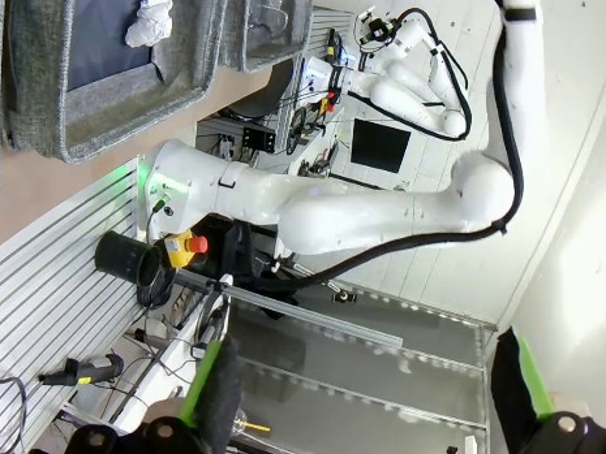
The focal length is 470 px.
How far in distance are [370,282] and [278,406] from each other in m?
1.693

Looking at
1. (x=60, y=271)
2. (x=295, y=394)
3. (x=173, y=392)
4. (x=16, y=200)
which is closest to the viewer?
(x=16, y=200)

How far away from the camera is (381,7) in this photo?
123.04 inches

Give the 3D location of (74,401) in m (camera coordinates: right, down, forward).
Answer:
(-0.462, 0.346, 0.829)

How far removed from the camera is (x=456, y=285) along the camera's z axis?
158.34 inches

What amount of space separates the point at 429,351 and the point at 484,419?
0.772 meters

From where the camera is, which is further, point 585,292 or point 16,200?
point 585,292

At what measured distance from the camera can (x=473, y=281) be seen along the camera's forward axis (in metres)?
3.963

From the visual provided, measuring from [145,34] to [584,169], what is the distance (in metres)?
3.594

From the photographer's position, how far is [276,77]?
159.9 cm

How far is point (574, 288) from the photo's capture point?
2842 mm

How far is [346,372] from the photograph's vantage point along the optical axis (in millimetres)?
3275

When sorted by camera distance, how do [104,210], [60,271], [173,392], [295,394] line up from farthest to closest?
[295,394] → [173,392] → [104,210] → [60,271]

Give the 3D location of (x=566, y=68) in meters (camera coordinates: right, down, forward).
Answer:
(1.886, -1.160, 2.916)

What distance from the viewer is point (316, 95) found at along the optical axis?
2.015 m

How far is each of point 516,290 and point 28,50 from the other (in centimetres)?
421.1

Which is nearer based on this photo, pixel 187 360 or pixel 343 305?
pixel 187 360

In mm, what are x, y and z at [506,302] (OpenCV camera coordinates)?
(1831, 690, 3970)

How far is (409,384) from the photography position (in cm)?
327.6

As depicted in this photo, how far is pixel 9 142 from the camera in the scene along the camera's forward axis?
349 mm

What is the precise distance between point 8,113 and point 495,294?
4192mm

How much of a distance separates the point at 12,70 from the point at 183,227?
681 millimetres

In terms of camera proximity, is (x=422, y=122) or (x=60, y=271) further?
(x=422, y=122)
